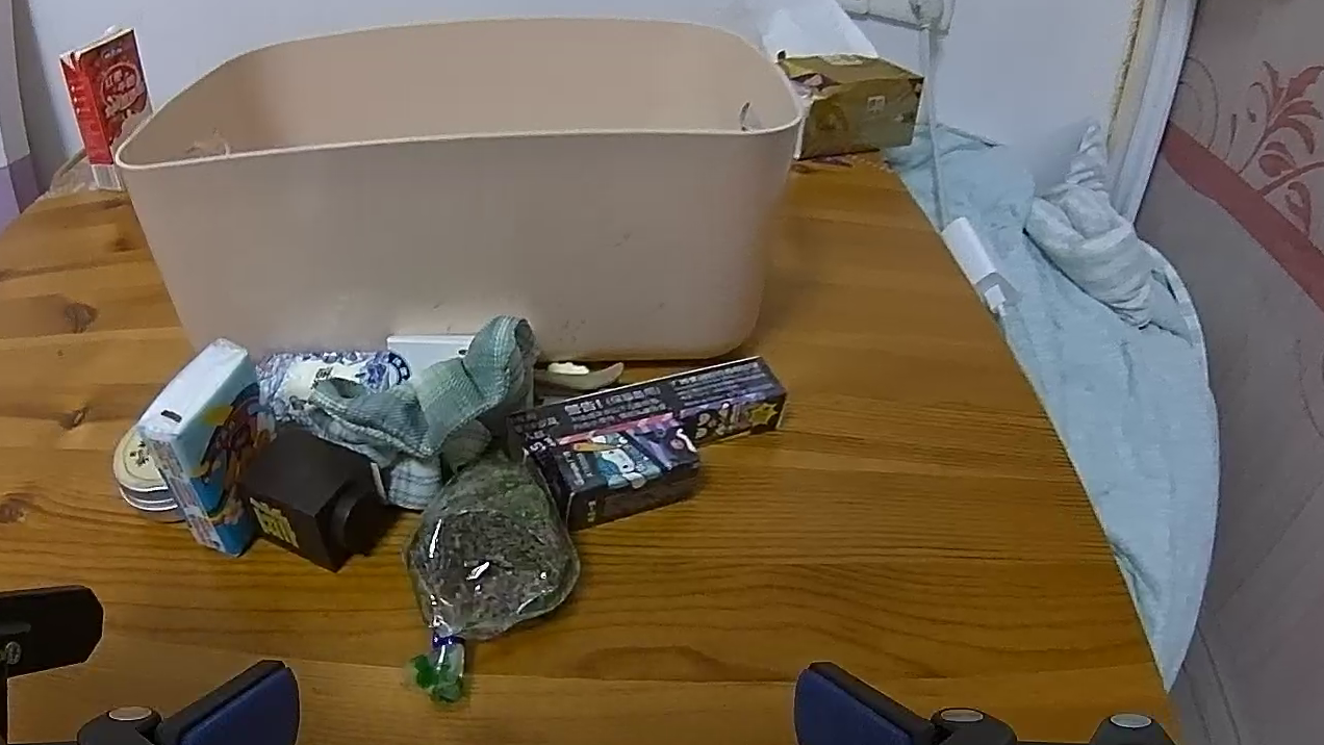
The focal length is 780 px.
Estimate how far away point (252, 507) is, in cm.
26.8
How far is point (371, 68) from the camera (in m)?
0.405
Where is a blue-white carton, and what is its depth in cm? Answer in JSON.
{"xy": [206, 456], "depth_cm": 24.6}
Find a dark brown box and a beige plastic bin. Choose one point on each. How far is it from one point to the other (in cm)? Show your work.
Dark brown box: pixel (315, 508), depth ≈ 25.1 cm
Beige plastic bin: pixel (461, 227), depth ≈ 27.8 cm
Offset across the image ≈ 11.3 cm
Depth offset = 27.8 - 25.1 = 2.7 cm
Straight-line distance = sqrt(offset across the image^2 + depth offset^2) = sqrt(11.3^2 + 2.7^2) = 11.6 cm
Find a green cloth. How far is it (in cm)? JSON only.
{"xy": [440, 404], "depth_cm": 24.5}
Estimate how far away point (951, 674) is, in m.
0.236
